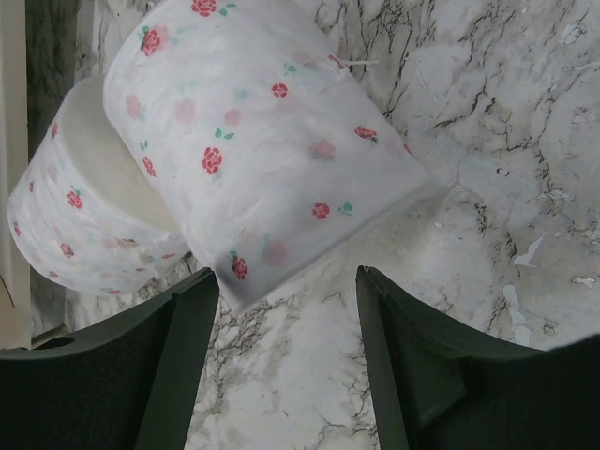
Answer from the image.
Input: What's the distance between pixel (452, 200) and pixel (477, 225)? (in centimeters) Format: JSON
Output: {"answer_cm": 1.8}
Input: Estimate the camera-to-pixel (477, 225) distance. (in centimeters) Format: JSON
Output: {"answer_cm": 18.8}
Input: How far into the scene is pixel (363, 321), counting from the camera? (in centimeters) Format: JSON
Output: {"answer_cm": 13.9}
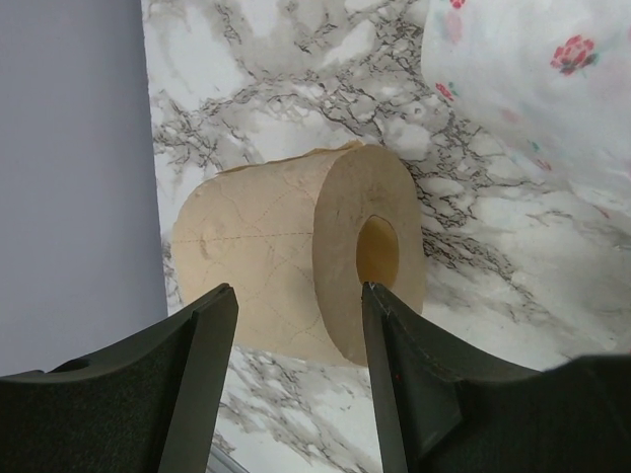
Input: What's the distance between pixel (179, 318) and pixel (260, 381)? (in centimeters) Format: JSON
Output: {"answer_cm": 29.9}
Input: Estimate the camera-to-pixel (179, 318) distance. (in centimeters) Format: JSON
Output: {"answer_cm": 10.4}
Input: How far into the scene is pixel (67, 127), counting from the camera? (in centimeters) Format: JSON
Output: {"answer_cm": 38.0}
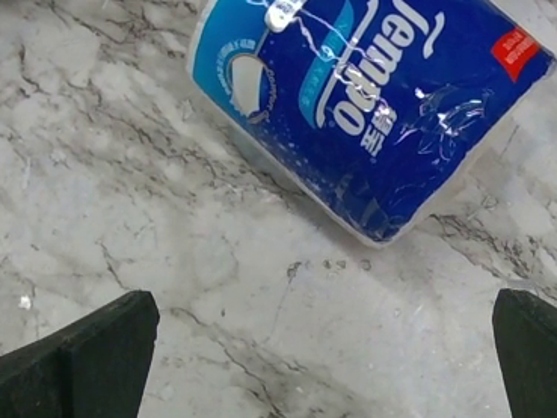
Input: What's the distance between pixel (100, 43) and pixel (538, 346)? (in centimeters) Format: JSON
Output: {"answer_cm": 28.1}
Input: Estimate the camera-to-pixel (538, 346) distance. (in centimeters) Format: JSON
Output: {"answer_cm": 11.0}
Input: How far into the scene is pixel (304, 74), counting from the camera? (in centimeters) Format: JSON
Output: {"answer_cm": 21.5}
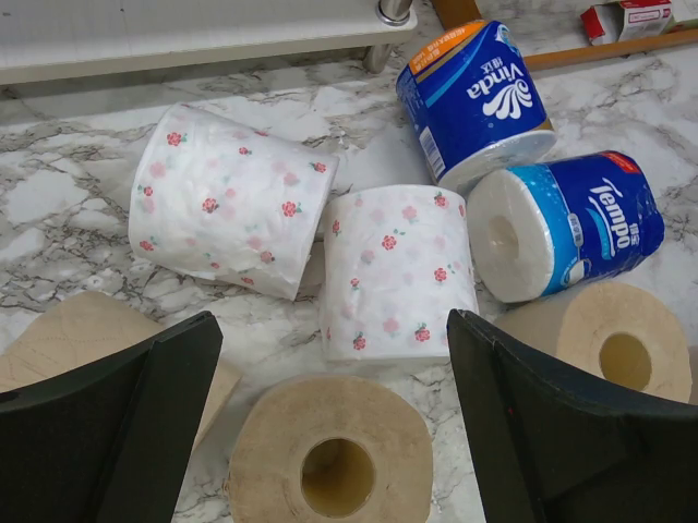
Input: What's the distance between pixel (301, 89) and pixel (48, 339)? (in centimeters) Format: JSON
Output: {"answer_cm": 29.5}
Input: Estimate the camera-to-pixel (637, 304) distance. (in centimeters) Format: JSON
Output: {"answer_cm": 29.3}
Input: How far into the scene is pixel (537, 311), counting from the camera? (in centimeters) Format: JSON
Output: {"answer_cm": 31.5}
